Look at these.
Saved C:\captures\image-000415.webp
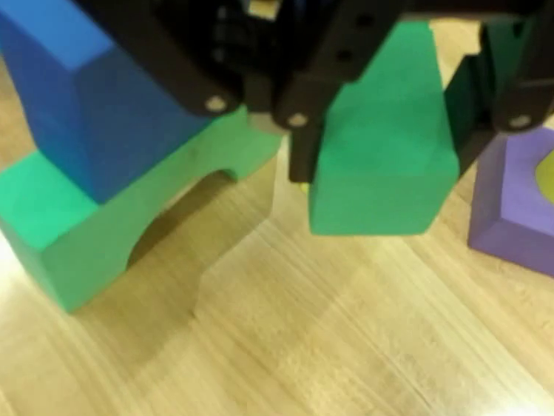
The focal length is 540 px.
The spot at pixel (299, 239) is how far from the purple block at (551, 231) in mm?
around 111 millimetres
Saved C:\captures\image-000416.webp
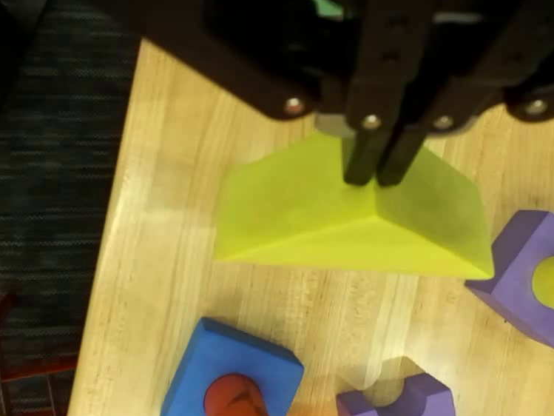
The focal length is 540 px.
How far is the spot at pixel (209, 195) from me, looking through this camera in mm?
around 364 millimetres
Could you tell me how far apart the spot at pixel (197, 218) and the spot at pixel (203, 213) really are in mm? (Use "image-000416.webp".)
around 5 millimetres
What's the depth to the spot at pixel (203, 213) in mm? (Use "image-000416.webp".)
around 365 millimetres
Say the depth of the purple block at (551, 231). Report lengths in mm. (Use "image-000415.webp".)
around 243 millimetres
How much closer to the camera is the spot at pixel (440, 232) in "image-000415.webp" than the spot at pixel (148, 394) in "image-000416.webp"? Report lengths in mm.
92 millimetres
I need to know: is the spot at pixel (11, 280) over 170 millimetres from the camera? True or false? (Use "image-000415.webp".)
true
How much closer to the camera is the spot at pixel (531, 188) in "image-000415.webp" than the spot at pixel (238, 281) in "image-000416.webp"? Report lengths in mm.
120 millimetres
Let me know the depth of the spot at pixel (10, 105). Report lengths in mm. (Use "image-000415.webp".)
around 266 millimetres
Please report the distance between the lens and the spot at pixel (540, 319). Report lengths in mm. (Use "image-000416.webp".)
around 380 millimetres
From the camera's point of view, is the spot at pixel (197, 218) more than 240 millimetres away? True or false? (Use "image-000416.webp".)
true
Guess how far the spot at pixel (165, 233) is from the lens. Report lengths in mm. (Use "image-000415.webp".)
around 245 millimetres
